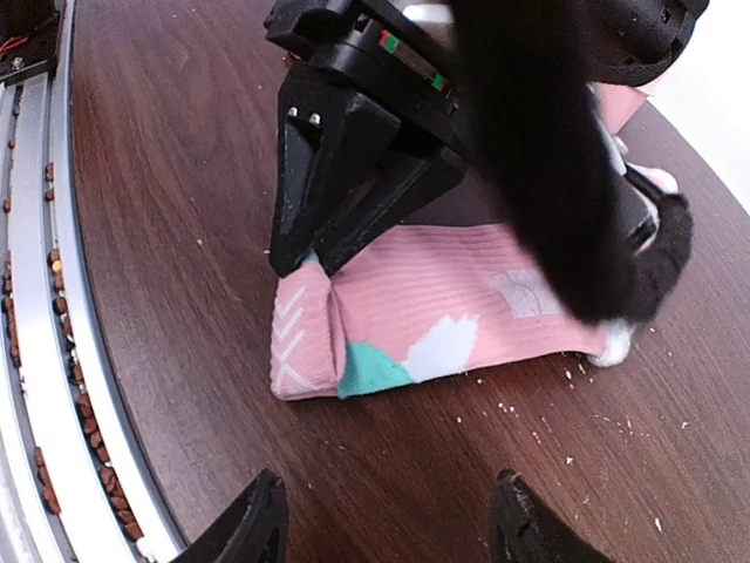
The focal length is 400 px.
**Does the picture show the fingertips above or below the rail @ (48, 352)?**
below

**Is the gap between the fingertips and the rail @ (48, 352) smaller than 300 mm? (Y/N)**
Y

